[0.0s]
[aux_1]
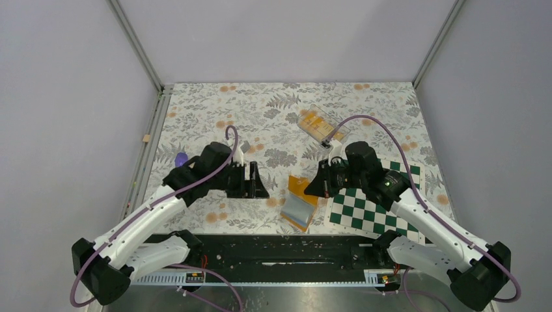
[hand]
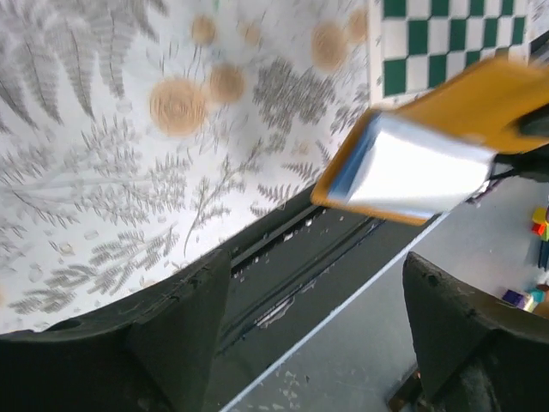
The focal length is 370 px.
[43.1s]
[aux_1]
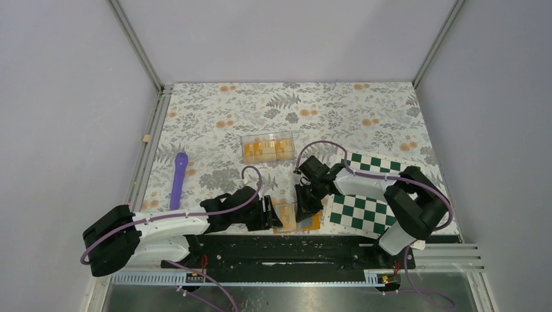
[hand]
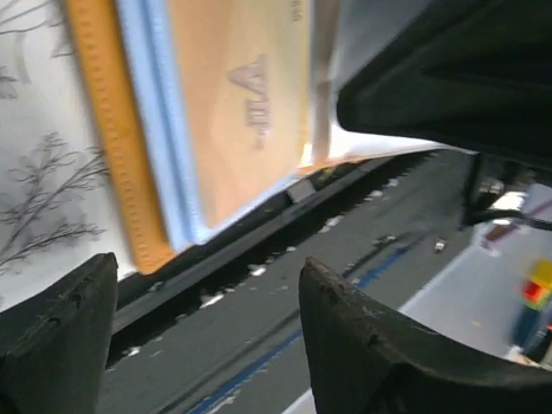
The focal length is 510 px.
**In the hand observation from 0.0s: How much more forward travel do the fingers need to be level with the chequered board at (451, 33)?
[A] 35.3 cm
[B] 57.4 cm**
A

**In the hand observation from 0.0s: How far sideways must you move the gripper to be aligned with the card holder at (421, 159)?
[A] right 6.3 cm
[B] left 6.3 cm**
A

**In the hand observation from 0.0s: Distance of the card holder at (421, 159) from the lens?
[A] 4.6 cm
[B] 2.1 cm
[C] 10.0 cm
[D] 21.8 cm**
D

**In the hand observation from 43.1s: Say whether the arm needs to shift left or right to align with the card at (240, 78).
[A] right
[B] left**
A

